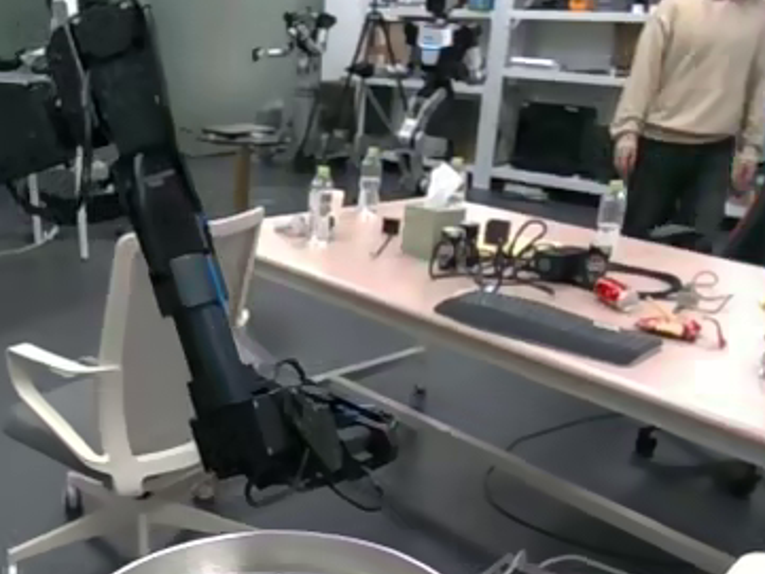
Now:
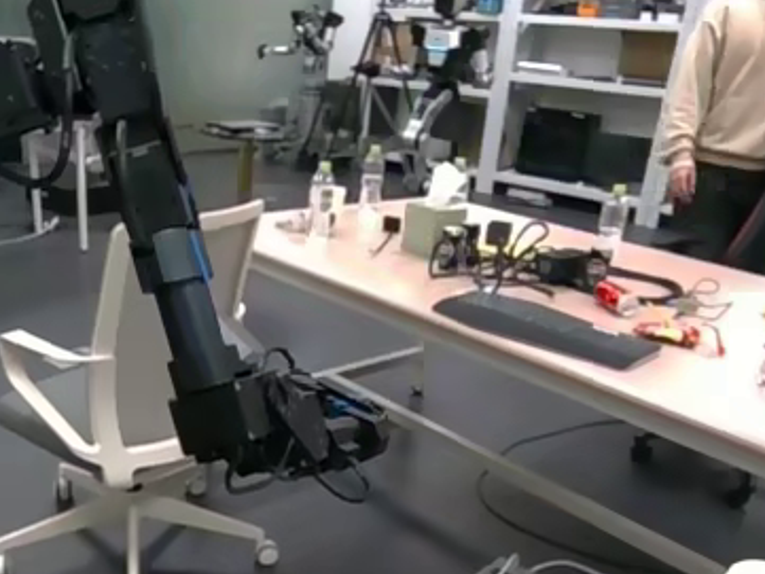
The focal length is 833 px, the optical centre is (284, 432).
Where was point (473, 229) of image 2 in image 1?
[472, 229]
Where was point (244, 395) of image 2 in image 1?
[262, 411]
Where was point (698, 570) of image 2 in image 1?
[705, 561]
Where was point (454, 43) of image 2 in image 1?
[447, 41]
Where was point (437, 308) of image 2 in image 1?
[439, 309]
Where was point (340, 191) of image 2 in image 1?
[338, 194]
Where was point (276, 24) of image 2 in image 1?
[269, 27]
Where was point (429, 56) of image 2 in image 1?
[422, 54]
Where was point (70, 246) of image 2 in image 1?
[71, 255]
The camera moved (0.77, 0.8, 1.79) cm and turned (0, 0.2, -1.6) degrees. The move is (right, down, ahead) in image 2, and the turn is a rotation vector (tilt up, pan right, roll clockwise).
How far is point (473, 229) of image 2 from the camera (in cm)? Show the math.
Same point in image 1: (472, 229)
Lens distortion: small
Without the rotation = (472, 229) rotated by (0, -0.2, 1.6) degrees = (475, 234)
Disparity in y = 234 - 229 = 5 px, too small to triangulate
Depth ≈ 210.9 cm
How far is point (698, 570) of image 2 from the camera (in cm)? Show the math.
Same point in image 1: (705, 561)
Lens distortion: small
Without the rotation = (705, 561) rotated by (0, -0.2, 1.6) degrees = (698, 572)
Disparity in y = 572 - 570 = 2 px, too small to triangulate
Depth ≈ 213.4 cm
